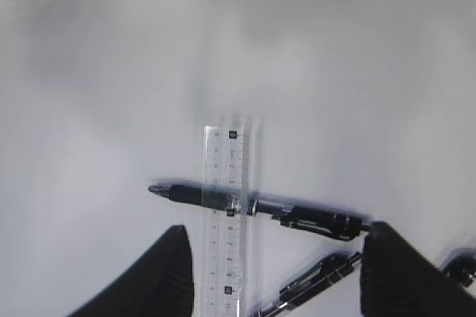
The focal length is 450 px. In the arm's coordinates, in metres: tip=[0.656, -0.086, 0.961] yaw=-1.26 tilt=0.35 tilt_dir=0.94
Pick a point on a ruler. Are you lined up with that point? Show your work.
Ruler: at (223, 309)
Spot straight below the gripper: (325, 143)
Offset right in the picture ≈ -0.065 m
Offset up in the picture ≈ -0.111 m
Picture right, in the arm's axes = (cos(yaw), sin(yaw)) = (cos(-1.26), sin(-1.26)) = (0.306, -0.952)
Picture up, in the arm's axes = (-sin(yaw), cos(yaw)) = (0.952, 0.306)
Move = offset right · picture right + offset up · picture up = -0.065 · (0.306, -0.952) + (-0.111) · (0.952, 0.306) = (-0.126, 0.028) m
Target = tip + move = (0.656, -0.086) + (-0.126, 0.028) = (0.530, -0.058) m
Length of the move = √((-0.126)² + 0.028²) = 0.129 m
Lined up (within 0.02 m)? 0.129 ≥ 0.02, so no
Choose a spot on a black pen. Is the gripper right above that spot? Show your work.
Black pen: at (334, 224)
Spot straight below the gripper: (325, 143)
Offset right in the picture ≈ 0.007 m
Offset up in the picture ≈ -0.047 m
Picture right, in the arm's axes = (cos(yaw), sin(yaw)) = (cos(-1.26), sin(-1.26)) = (0.306, -0.952)
Picture up, in the arm's axes = (-sin(yaw), cos(yaw)) = (0.952, 0.306)
Move = offset right · picture right + offset up · picture up = 0.007 · (0.306, -0.952) + (-0.047) · (0.952, 0.306) = (-0.043, -0.021) m
Target = tip + move = (0.656, -0.086) + (-0.043, -0.021) = (0.613, -0.107) m
Length of the move = √((-0.043)² + (-0.021)²) = 0.048 m
Lined up (within 0.02 m)? 0.048 ≥ 0.02, so no
